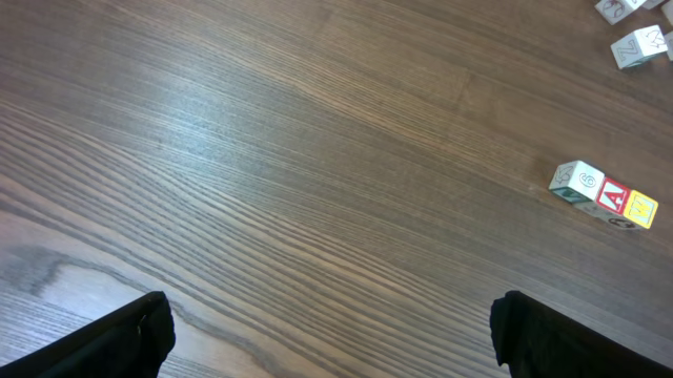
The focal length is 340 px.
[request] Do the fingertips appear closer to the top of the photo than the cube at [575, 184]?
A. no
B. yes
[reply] A.
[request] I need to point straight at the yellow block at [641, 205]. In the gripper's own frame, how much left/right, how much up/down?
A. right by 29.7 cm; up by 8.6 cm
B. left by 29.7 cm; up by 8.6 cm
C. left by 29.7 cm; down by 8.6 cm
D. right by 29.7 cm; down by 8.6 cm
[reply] D.
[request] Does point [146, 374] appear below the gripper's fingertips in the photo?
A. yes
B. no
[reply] A.
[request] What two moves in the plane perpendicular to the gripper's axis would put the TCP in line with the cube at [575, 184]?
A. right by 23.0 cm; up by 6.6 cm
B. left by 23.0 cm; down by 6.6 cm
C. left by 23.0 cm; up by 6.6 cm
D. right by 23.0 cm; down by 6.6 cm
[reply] D.
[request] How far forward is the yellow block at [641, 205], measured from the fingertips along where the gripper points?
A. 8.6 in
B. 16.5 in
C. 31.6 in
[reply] A.
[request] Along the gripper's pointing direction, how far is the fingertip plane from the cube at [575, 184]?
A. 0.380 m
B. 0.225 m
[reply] B.
